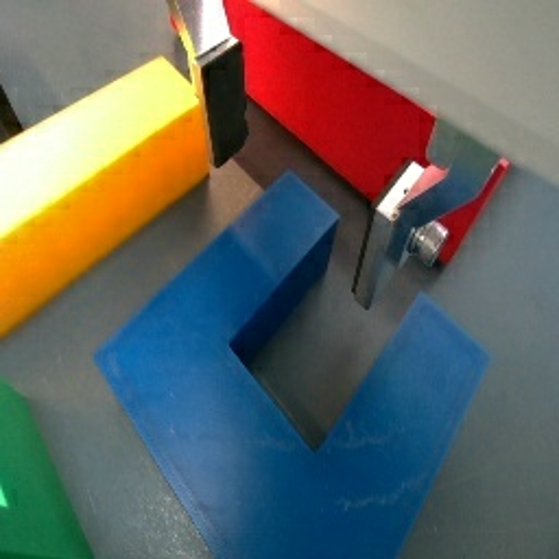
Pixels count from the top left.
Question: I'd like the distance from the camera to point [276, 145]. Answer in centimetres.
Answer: 21

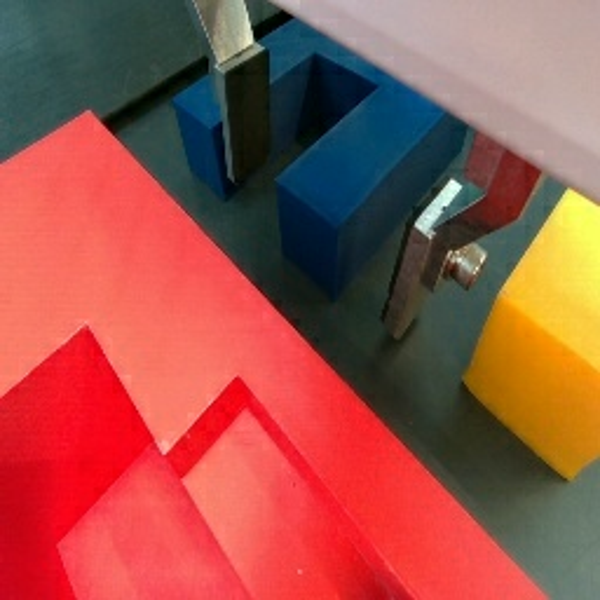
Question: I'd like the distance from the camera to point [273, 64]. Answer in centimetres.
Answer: 18

